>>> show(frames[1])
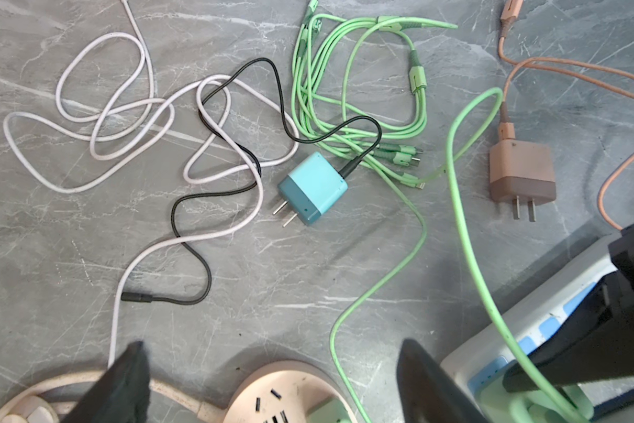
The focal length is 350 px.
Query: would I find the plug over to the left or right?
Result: Right
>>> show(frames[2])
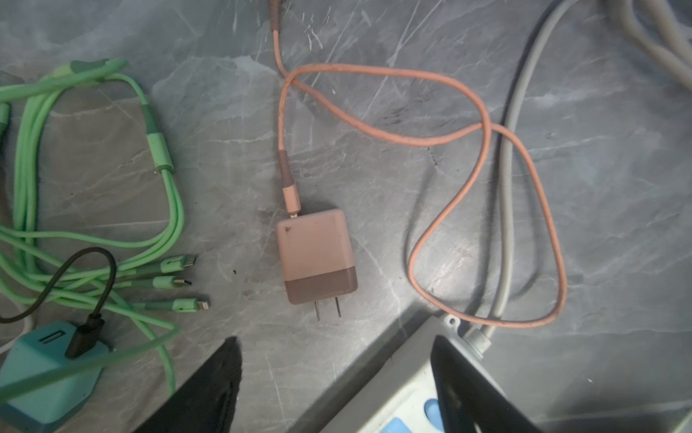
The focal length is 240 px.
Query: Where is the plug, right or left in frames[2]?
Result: Left
